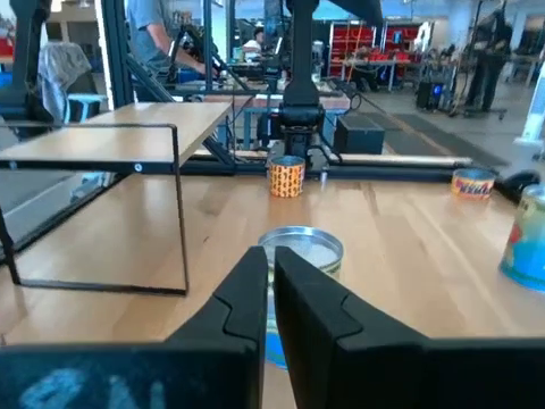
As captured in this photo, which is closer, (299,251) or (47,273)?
(299,251)

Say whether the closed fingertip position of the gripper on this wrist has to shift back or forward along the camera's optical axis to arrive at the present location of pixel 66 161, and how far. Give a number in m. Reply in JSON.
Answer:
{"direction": "forward", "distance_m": 0.225}

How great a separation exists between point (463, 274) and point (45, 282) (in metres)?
0.480

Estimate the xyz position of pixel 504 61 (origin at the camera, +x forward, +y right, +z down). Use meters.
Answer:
(4.326, 2.600, -1.605)

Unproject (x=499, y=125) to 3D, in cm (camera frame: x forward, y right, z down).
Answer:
(472.0, 276.1, -96.9)

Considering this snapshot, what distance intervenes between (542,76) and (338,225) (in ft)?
15.014

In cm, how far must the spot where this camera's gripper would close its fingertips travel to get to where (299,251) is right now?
18.7

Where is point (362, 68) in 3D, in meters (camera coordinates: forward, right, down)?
(4.580, 1.092, -1.660)

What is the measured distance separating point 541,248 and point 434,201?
252mm

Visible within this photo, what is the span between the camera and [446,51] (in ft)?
14.437

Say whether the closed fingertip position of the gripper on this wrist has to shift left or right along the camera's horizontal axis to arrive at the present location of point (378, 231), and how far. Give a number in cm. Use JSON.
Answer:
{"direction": "right", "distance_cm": 15.0}

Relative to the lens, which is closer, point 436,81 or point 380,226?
point 380,226

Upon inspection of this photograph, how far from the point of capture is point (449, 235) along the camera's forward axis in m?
0.534

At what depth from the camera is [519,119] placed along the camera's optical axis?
4.574 meters

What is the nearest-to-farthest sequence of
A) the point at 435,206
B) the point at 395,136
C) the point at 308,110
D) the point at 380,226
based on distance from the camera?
the point at 380,226
the point at 435,206
the point at 308,110
the point at 395,136

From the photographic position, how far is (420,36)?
14.430ft

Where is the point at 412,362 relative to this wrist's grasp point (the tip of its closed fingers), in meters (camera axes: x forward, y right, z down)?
(-0.066, 0.015, 0.001)

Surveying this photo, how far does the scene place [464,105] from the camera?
4619mm

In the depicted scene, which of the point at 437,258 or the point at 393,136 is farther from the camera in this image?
the point at 393,136

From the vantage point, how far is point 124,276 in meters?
0.415

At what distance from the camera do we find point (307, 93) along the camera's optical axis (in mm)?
718

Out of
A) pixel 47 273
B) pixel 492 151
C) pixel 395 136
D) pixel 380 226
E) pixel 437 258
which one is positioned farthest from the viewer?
pixel 395 136

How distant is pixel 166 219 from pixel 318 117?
0.359 meters

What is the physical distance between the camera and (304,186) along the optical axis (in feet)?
2.343

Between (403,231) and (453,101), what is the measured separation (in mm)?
4727

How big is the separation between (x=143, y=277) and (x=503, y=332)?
365 millimetres

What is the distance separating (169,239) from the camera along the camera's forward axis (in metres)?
0.504
